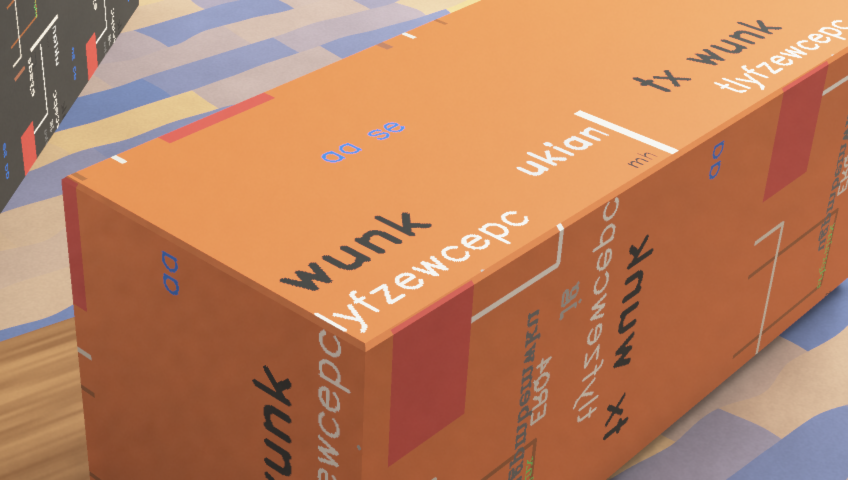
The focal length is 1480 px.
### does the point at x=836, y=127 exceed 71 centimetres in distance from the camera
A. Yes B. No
B

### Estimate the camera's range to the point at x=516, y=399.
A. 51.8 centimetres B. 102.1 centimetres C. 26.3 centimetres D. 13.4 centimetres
C

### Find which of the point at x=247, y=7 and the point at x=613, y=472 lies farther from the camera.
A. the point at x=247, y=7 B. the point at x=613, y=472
A

